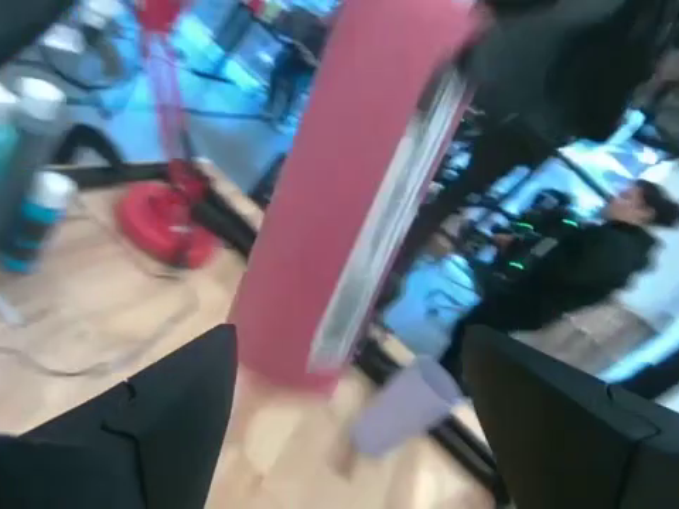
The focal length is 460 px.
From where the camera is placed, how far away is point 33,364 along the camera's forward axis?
368 mm

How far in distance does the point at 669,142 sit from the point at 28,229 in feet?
1.496

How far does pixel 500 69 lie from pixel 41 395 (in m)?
0.397

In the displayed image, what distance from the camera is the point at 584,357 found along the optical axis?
480.1 cm

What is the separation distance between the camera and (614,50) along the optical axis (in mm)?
161

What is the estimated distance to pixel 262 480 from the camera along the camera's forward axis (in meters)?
0.441

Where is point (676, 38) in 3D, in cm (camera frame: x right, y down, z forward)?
(12.2, -7.8, 17.2)

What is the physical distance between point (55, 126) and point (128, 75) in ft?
8.601

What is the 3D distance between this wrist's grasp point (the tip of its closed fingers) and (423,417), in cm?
47.2

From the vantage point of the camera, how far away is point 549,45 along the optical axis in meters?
0.148

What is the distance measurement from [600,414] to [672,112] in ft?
0.525

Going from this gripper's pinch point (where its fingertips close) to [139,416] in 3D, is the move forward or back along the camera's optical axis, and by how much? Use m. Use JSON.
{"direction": "back", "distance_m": 0.049}

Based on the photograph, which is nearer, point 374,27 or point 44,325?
point 374,27

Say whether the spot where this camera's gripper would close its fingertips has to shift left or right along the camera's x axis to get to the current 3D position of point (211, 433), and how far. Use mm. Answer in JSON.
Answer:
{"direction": "left", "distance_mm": 29}

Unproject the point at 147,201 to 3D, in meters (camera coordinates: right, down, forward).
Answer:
(-0.260, -0.072, 0.608)

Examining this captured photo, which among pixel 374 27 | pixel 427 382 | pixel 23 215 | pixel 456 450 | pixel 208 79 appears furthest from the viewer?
pixel 208 79

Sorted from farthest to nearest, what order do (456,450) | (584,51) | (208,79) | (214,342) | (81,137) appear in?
1. (208,79)
2. (456,450)
3. (81,137)
4. (584,51)
5. (214,342)

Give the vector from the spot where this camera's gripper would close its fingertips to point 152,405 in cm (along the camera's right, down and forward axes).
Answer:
(-3.2, 0.1, -4.6)

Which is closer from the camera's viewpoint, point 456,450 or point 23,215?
point 23,215

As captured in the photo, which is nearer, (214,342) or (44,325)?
(214,342)

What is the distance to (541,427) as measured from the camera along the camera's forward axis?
7.9cm

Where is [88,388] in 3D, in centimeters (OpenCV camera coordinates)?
(-21.9, 11.7, 38.6)

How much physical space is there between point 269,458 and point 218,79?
438.9 centimetres

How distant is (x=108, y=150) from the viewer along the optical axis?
627mm

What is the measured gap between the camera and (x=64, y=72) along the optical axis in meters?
2.516

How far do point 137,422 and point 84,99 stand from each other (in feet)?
10.194

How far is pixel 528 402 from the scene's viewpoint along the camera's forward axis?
82mm
